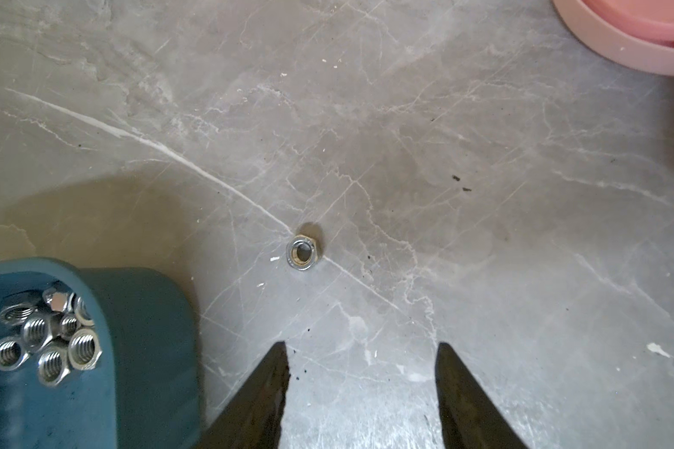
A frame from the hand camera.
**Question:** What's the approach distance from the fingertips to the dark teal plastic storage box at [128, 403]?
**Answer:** 11 mm.

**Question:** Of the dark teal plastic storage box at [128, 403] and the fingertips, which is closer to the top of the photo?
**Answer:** The fingertips.

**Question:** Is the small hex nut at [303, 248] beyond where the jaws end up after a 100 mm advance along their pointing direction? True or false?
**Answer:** False.

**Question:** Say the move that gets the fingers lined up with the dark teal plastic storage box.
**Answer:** 99 mm left; 46 mm down.

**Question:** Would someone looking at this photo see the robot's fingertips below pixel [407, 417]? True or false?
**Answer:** False.

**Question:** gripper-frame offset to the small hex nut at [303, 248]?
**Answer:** 32 mm left; 21 mm down; 84 mm forward.

